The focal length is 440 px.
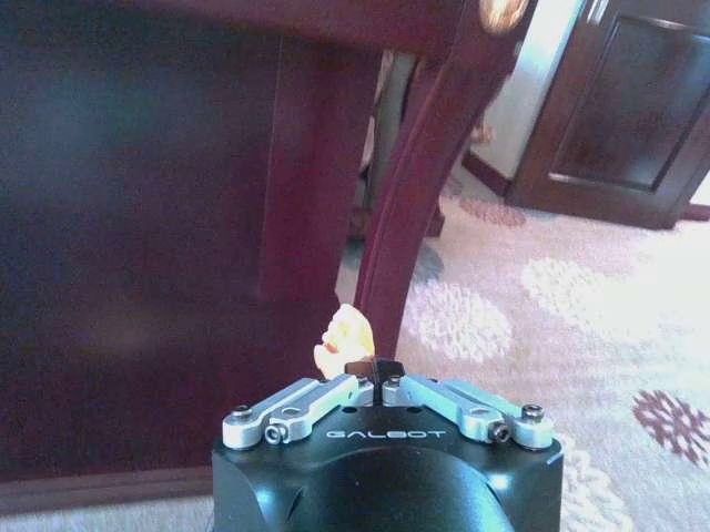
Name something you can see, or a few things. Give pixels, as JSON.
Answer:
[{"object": "pale crumpled scrap", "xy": [343, 335]}]

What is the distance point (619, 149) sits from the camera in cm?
180.2

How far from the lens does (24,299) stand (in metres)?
0.71

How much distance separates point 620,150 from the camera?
1.80 meters

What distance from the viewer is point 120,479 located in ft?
1.90

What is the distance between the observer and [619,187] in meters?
1.87
